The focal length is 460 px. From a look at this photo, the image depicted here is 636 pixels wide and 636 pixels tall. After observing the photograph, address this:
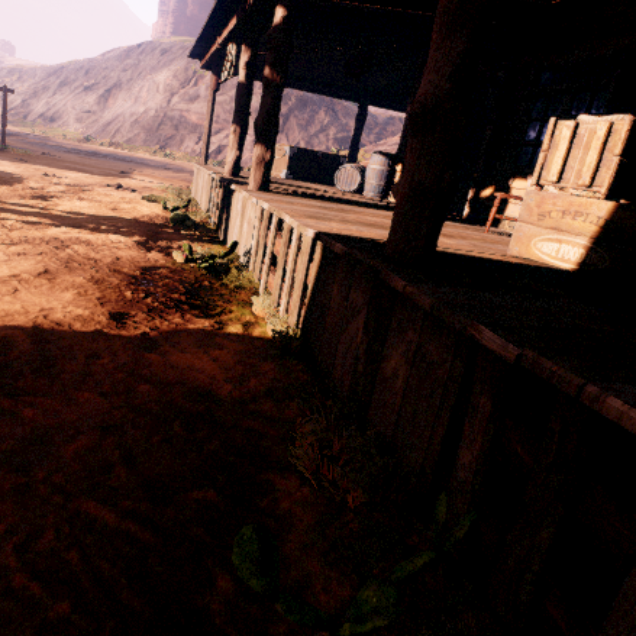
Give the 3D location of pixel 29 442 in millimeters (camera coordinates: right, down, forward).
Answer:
(-1347, 580, 2080)

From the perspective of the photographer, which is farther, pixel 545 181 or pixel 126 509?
pixel 545 181

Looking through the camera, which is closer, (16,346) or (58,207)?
(16,346)

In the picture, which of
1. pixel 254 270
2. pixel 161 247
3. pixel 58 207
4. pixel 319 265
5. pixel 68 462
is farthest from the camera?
pixel 58 207

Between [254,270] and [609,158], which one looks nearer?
[609,158]

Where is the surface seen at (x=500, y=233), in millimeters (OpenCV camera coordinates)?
(2418, -1152, 6461)

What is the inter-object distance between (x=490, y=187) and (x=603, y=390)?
6.77 m

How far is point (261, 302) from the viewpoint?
439 centimetres

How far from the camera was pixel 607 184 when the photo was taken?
3802 millimetres

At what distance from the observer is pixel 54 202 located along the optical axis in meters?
8.07

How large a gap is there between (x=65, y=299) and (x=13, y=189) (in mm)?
6552

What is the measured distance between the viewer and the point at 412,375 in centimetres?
238

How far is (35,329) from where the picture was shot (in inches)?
123

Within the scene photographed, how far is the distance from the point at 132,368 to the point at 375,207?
5021mm

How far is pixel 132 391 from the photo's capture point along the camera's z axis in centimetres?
268

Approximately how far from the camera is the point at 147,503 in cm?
190

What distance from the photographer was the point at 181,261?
5633 mm

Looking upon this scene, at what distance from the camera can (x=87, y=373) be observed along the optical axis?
2761mm

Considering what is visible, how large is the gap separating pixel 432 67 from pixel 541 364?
1702mm

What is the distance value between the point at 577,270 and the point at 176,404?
322cm

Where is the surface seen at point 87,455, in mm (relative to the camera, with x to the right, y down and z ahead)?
(-1071, 635, 2100)

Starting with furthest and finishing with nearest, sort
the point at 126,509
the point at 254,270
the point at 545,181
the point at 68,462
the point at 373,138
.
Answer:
1. the point at 373,138
2. the point at 254,270
3. the point at 545,181
4. the point at 68,462
5. the point at 126,509

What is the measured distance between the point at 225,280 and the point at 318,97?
46598 mm
